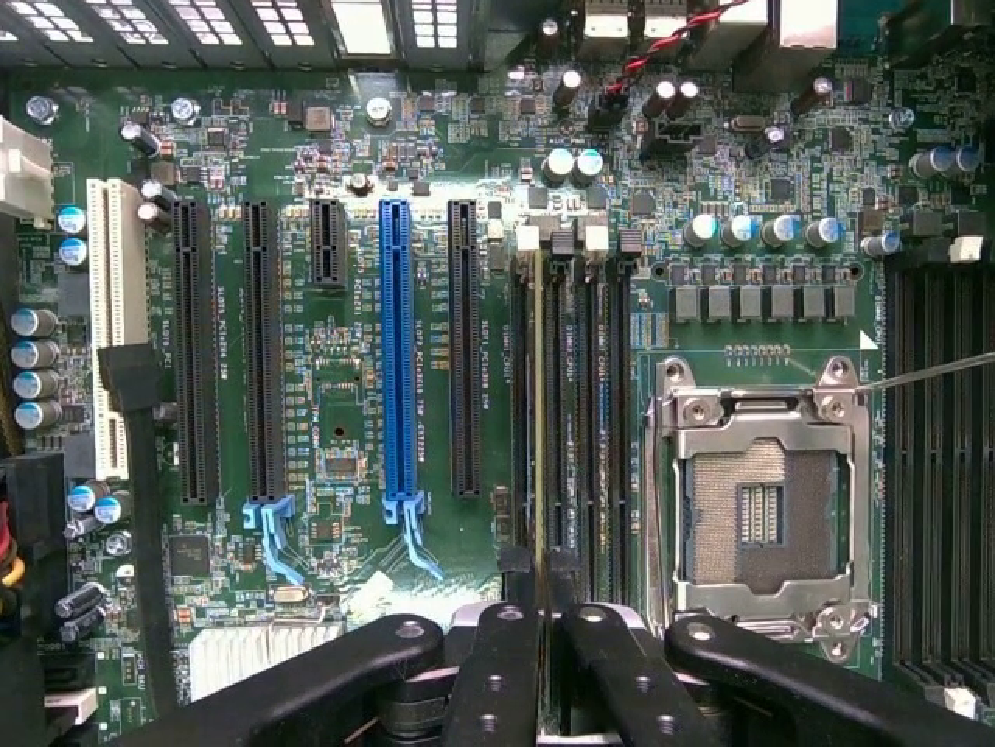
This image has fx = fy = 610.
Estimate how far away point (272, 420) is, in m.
0.188
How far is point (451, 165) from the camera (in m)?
0.191
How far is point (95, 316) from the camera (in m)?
0.171
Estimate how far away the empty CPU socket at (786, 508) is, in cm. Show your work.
True size ≈ 7.1 cm
Opposite edges: (659, 508), (868, 508)
Size in pixels = 868 - 659 = 209 px
Depth = focal length · true size / size in pixels = 610 · 7.1 / 209 = 20.7 cm
